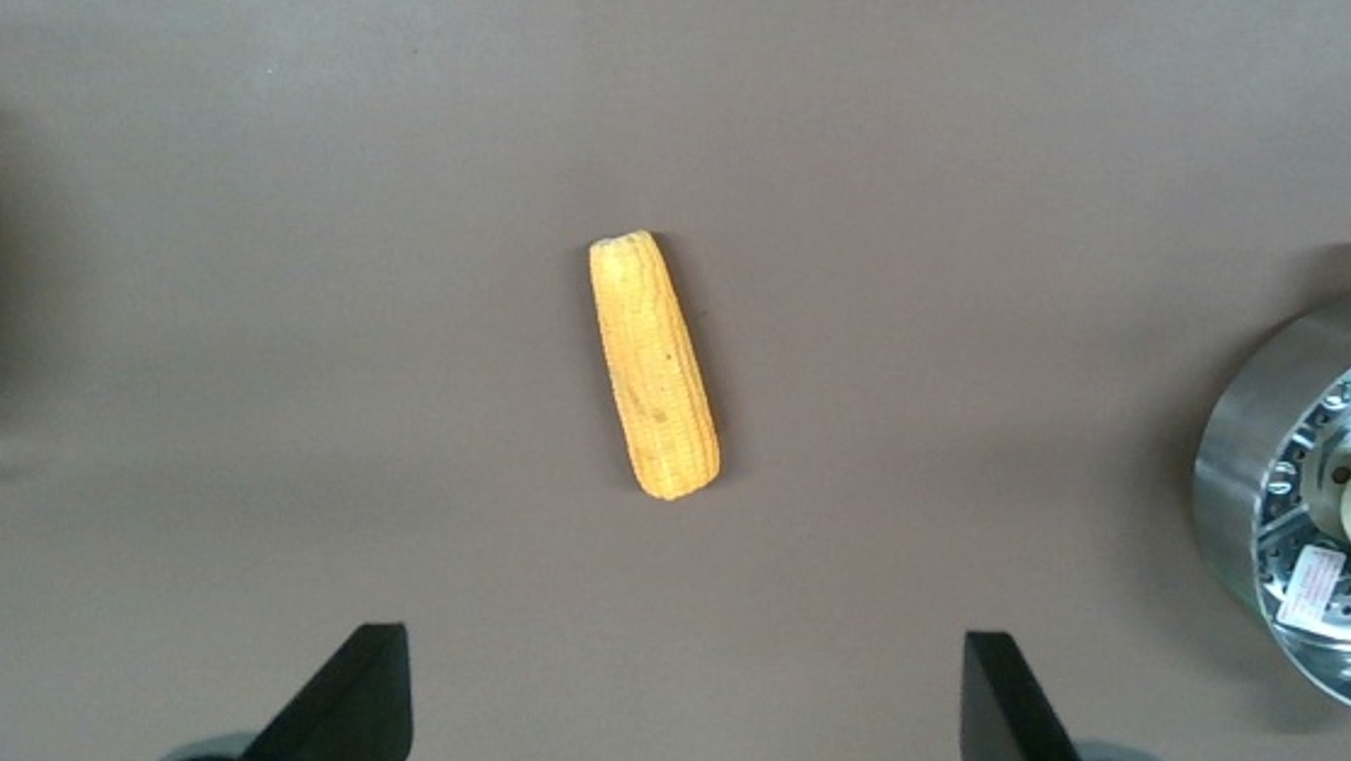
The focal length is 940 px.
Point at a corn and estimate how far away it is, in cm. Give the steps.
Pixel: (657, 365)
Edge pixels: (618, 235), (687, 494)
Apparent size = sqrt((687 - 618)^2 + (494 - 235)^2) = 268 px
Actual size ≈ 15.2 cm
Distance = focal length * actual size / apparent size = 940 * 15.2 / 268 = 53.3 cm
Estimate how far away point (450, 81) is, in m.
0.54
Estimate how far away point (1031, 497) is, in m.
0.58
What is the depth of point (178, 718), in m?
0.62
